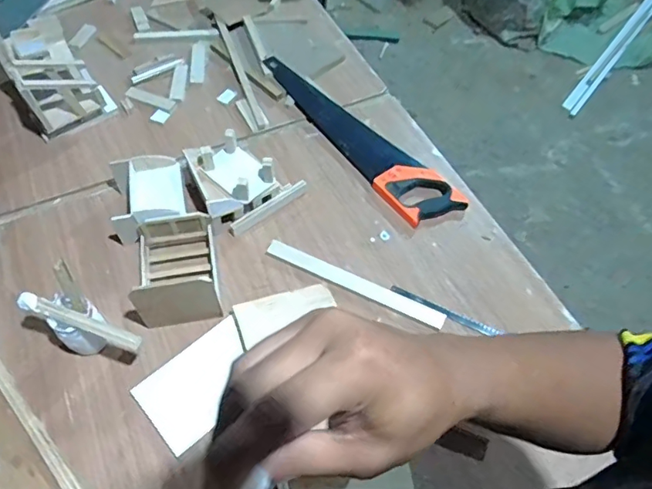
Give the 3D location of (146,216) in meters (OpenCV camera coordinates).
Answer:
(-0.295, -0.046, 0.813)

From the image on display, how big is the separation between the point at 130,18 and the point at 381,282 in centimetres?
86.8

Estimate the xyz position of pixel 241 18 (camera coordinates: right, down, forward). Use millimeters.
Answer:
(-189, -507, 1128)

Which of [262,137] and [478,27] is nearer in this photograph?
[262,137]

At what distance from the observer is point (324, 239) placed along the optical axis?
0.894 m

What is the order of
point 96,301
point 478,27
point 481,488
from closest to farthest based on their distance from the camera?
point 481,488 → point 96,301 → point 478,27

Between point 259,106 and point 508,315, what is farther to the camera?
point 259,106

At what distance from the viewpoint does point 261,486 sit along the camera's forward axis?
0.199 metres

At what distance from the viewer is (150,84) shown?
1.053 meters

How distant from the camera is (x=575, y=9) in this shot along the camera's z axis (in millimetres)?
2408

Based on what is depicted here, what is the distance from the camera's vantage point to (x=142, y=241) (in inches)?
32.61

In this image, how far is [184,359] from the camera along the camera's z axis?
29.38 inches

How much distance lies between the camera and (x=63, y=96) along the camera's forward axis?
91.6 centimetres

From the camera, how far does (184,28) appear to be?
1158 mm

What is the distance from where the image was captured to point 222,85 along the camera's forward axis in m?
1.070

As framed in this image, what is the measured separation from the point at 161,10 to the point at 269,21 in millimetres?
261

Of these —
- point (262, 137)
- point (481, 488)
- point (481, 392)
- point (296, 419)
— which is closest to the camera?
point (296, 419)

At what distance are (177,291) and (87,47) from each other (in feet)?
2.376

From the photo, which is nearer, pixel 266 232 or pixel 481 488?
pixel 481 488

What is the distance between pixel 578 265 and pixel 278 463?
182.2 centimetres

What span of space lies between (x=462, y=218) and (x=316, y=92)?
0.403m

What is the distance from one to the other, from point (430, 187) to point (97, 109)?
65.7cm

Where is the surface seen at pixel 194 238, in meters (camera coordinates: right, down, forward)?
(-0.223, -0.010, 0.841)
